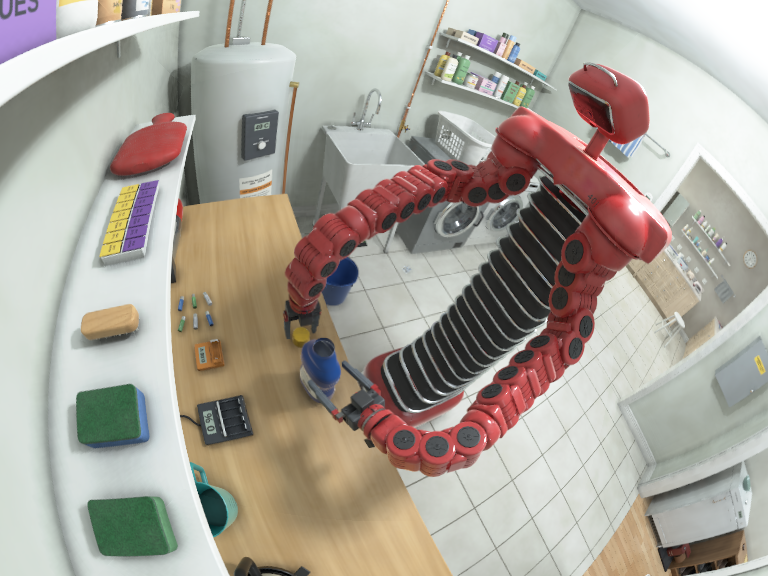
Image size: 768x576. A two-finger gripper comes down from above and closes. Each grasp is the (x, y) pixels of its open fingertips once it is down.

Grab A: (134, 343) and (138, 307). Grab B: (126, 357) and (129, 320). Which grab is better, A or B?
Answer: A

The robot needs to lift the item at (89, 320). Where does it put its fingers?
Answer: [[131, 346], [137, 306]]

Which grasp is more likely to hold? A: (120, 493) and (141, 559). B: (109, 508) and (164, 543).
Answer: A

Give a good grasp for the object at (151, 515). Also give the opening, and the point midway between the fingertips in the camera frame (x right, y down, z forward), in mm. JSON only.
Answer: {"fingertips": [[125, 489], [146, 562]], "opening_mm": 86, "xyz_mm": [-267, 256, 161]}

